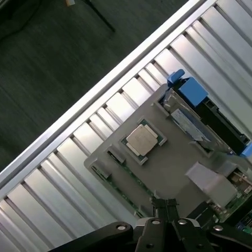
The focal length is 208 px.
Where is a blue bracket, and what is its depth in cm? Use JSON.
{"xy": [192, 92], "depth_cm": 21.6}
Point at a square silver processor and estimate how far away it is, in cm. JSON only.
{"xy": [142, 141], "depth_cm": 35.0}
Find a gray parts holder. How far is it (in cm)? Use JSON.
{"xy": [171, 168], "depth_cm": 36.3}
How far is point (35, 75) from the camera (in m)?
1.214
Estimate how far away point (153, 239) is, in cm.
8.7
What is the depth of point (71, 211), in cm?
36.7
